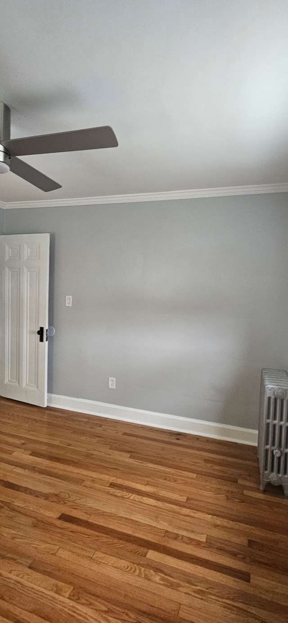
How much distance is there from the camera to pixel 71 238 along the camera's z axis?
3385 mm

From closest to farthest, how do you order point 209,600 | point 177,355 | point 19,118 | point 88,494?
point 209,600, point 19,118, point 88,494, point 177,355

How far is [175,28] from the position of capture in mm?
1063

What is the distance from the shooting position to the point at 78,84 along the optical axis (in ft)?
4.53

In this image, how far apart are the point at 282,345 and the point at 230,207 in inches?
51.7

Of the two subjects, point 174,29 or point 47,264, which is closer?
point 174,29

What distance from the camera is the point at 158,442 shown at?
2807 millimetres

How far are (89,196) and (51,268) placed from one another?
2.99 feet

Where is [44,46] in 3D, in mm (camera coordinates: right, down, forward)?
(-379, -1009, 1162)

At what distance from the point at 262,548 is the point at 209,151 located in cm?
240

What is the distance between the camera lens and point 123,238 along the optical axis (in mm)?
3146

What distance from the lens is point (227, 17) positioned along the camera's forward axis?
39.7 inches

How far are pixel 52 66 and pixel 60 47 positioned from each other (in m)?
0.12

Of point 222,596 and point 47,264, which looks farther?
point 47,264

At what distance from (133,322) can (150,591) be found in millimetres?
2094

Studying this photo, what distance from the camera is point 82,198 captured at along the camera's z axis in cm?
325

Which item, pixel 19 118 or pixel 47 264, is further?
pixel 47 264

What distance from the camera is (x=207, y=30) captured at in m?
1.06

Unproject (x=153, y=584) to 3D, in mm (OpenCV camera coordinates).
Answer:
(44, 1305, 1459)

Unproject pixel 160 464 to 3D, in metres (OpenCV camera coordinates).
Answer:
(0.14, 1.23, 2.46)

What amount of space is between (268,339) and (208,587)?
1826 millimetres

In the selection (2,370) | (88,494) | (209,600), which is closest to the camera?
(209,600)

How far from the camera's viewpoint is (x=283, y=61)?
1.20 m
